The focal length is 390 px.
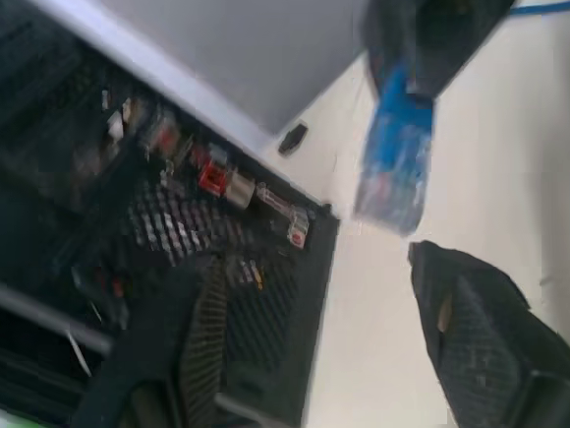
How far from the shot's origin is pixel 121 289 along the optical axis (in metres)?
0.207

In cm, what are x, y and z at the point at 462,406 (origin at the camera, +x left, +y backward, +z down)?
(-3.4, -7.3, 3.7)

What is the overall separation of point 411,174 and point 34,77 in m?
0.251

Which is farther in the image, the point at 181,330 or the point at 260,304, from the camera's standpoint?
the point at 260,304

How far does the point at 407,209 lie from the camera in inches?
2.97

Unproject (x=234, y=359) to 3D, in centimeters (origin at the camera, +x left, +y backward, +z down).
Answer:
(3.0, -22.9, 8.7)

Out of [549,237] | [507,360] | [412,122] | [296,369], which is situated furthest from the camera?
[296,369]

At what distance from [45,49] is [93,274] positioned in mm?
158

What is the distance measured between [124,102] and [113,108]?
10mm

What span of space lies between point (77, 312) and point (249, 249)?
0.116m

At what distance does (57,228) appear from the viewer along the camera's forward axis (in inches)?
7.89

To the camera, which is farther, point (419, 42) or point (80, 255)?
point (80, 255)

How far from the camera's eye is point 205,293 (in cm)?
7.6

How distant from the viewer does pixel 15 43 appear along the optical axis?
242 millimetres

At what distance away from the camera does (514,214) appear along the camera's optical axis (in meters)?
0.193

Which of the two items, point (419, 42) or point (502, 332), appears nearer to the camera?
point (502, 332)

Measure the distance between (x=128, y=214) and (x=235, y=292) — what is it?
0.081 metres

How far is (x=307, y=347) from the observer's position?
10.44 inches

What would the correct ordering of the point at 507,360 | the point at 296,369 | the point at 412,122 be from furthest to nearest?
the point at 296,369, the point at 412,122, the point at 507,360

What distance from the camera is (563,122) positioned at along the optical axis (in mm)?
203

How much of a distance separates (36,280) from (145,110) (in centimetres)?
14.0

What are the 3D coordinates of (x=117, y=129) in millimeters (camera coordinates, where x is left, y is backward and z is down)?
(109, -253, -55)

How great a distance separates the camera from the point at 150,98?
28.2cm
